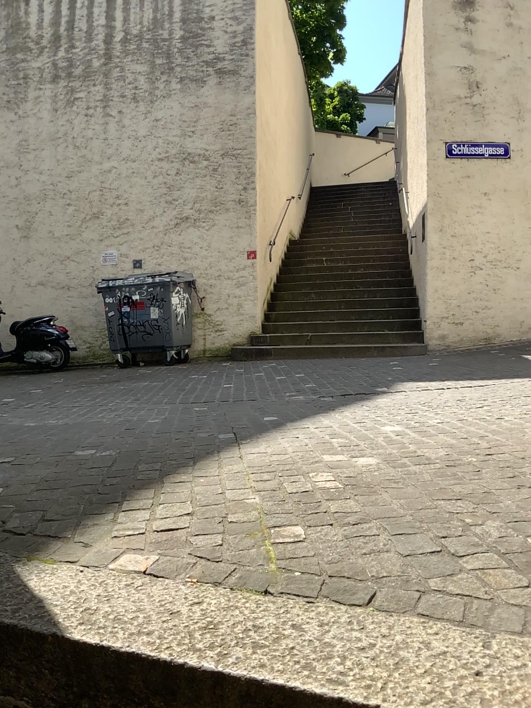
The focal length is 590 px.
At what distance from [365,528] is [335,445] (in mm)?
956

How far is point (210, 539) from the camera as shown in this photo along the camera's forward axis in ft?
5.32

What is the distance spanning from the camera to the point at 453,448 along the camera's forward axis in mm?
2467

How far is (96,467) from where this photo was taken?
2.39m

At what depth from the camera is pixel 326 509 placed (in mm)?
1811

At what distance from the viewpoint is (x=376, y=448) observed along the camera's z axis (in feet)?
8.30

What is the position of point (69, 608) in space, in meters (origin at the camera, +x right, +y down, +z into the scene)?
(-0.43, 0.55, 1.28)

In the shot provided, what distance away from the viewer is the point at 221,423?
10.7ft

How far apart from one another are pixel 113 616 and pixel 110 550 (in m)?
0.36

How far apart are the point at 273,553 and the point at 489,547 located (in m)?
0.54

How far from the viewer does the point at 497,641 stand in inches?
42.6

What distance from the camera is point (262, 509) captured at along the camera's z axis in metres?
1.83

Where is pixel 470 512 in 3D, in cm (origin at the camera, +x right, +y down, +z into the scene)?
(60, 47, 173)

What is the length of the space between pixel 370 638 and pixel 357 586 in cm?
21

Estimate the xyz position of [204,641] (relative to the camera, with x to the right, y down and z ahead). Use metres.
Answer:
(-0.12, 0.55, 1.12)

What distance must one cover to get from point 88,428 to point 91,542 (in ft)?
5.54

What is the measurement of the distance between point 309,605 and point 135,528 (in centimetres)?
67

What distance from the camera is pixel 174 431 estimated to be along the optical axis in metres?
3.10
